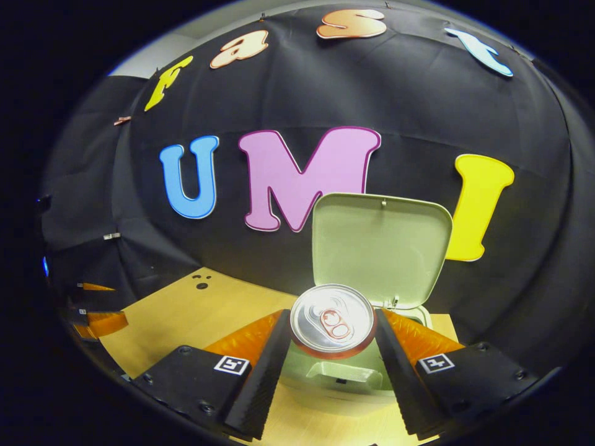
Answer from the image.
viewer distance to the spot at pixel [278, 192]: 495 millimetres
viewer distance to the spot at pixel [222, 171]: 538 millimetres
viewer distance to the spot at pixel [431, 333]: 74 millimetres
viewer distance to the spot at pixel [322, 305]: 103 millimetres
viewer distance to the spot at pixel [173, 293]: 677 millimetres
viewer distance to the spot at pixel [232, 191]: 554 millimetres
